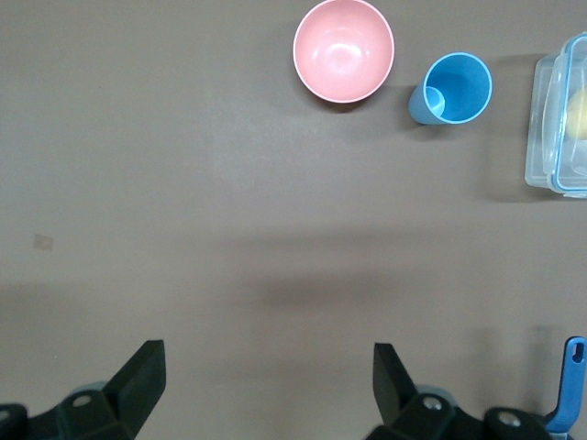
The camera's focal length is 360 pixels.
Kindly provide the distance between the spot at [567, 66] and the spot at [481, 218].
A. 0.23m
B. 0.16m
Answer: A. 0.23m
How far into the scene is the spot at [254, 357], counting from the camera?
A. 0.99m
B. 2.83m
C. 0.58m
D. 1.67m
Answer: C. 0.58m
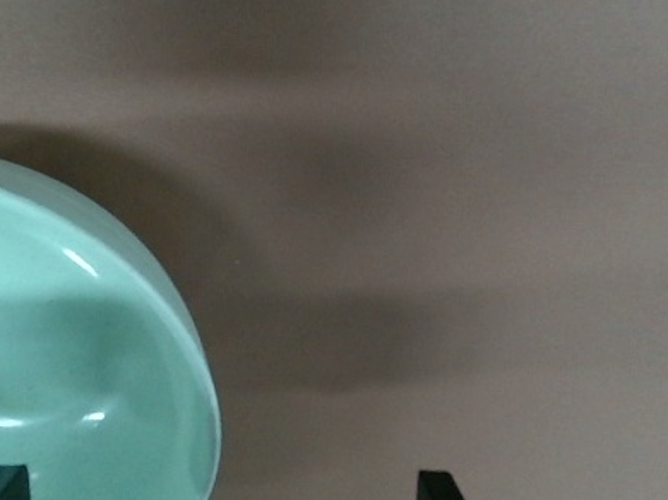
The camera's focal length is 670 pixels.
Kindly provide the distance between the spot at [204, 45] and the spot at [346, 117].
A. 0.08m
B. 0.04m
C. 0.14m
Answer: B. 0.04m
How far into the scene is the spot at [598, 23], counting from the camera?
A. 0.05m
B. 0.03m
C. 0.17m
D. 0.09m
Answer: C. 0.17m
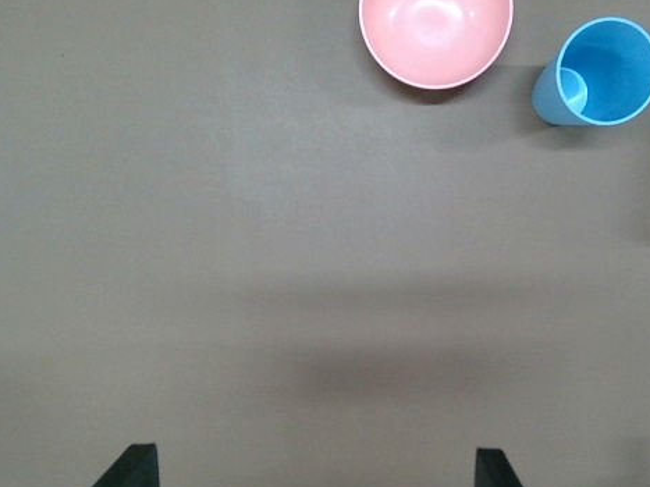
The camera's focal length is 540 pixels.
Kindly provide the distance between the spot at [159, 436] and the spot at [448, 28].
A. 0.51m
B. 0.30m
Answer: A. 0.51m
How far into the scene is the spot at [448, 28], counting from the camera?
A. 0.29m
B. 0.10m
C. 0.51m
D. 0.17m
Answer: C. 0.51m
